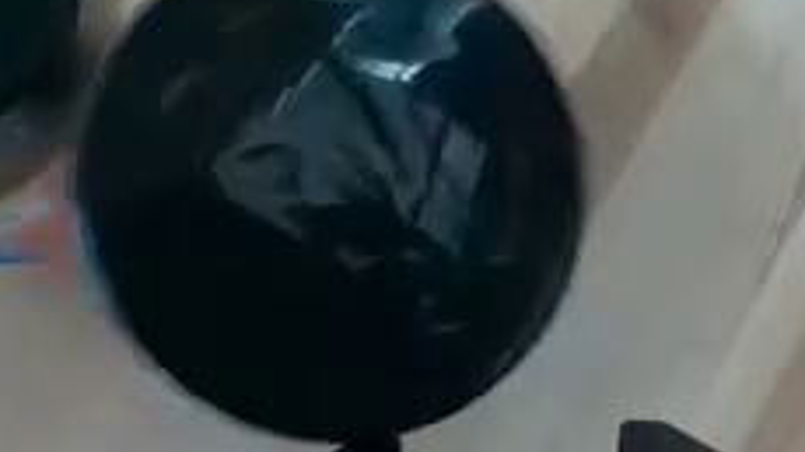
How much jaw opening does the black lid require (cm)? Digits only. 4.4
What's the z-distance of the black lid from the camera (cm)? Digits only. 9.6
